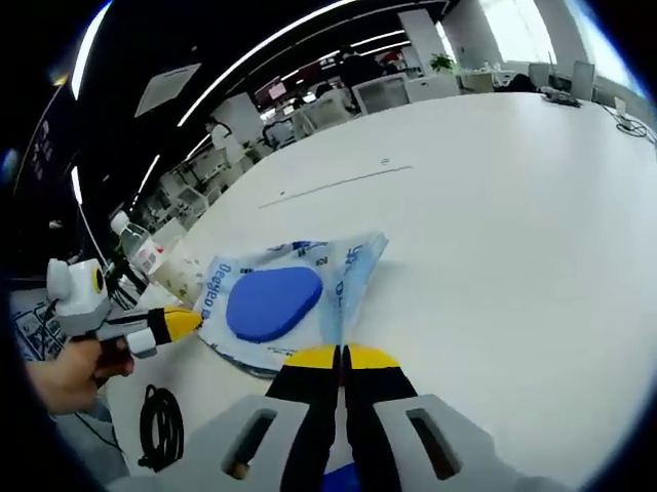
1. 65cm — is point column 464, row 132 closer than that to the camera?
yes
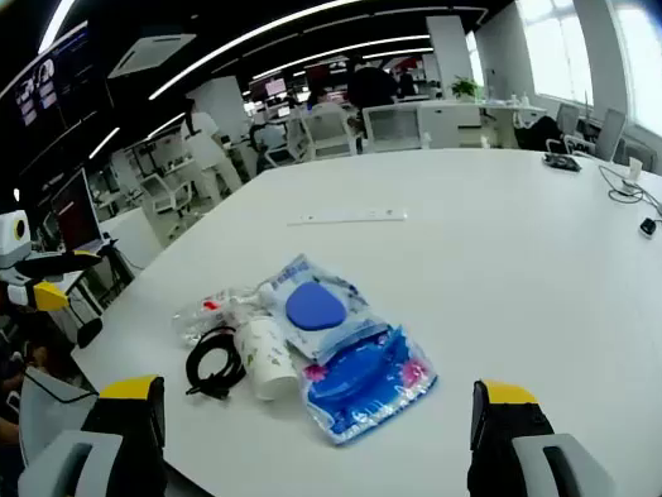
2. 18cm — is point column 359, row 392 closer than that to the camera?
no
